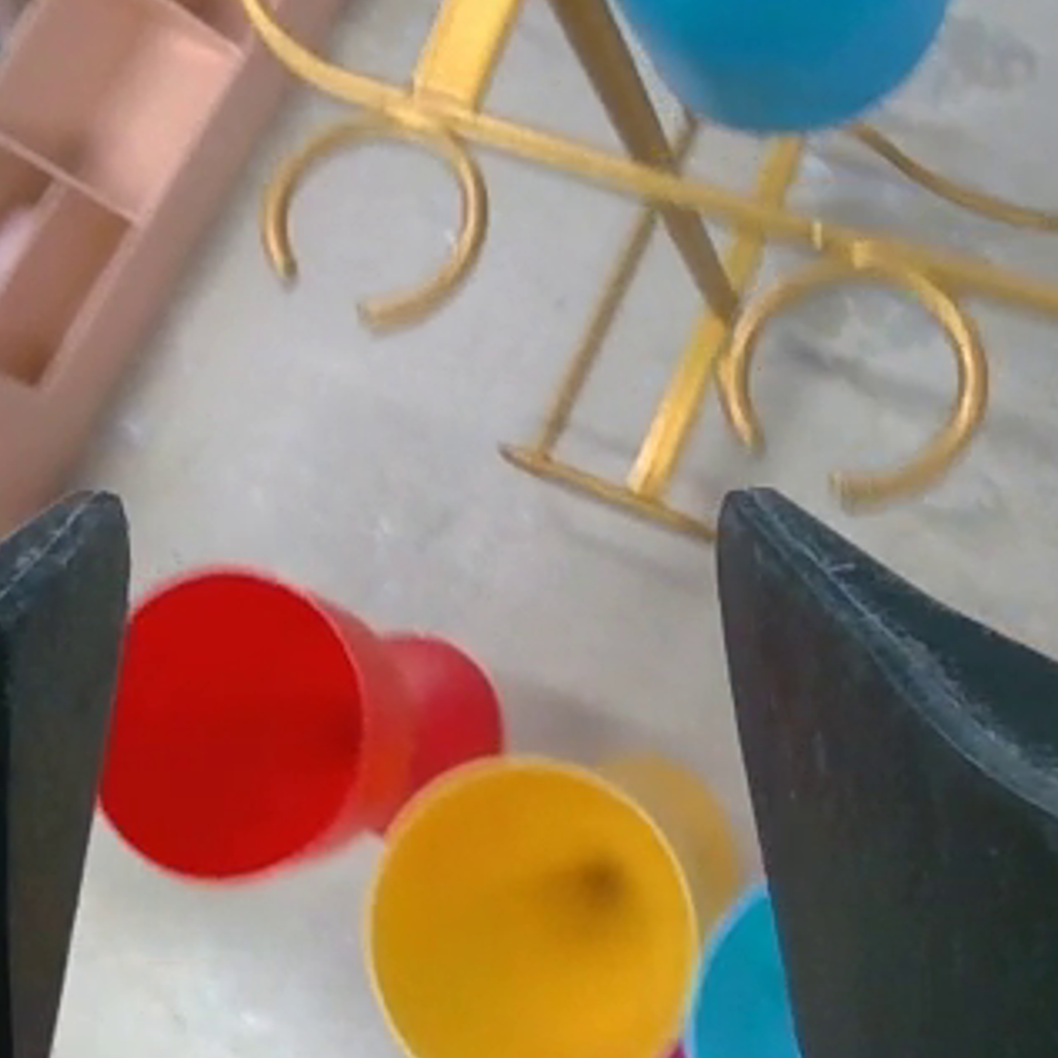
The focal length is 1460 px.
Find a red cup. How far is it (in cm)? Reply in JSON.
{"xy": [298, 712], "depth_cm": 47.7}
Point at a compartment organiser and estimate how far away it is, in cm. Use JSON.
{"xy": [101, 95], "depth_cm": 61.2}
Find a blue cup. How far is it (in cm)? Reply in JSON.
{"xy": [739, 1026], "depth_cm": 33.8}
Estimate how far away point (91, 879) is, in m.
0.564
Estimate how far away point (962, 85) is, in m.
0.536
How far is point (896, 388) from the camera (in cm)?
51.7
